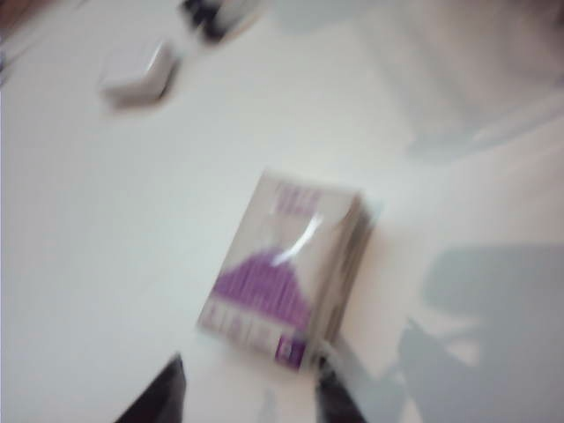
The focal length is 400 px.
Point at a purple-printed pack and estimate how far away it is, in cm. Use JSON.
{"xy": [277, 300], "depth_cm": 15.9}
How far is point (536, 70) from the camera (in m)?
0.191
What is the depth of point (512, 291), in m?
0.160
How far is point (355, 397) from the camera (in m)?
0.165
